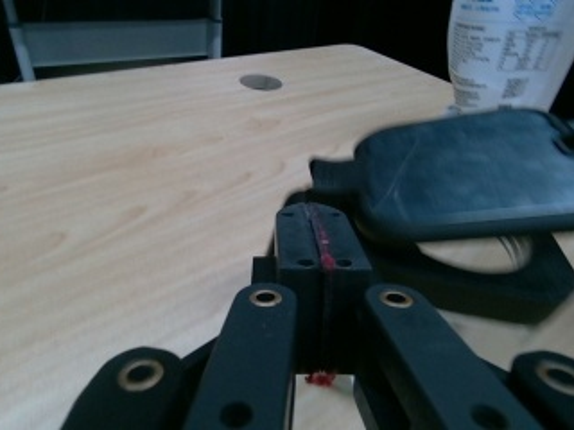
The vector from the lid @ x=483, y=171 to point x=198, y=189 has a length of 19.2 centimeters.
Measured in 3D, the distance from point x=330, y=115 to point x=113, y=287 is 28.2 centimeters.
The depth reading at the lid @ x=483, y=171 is 12.6 centimeters.
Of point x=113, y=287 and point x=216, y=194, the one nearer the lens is point x=113, y=287.
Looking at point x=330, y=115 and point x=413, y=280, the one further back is point x=330, y=115.
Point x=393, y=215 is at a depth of 12.4 centimeters.
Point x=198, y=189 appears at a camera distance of 27.2 centimeters.
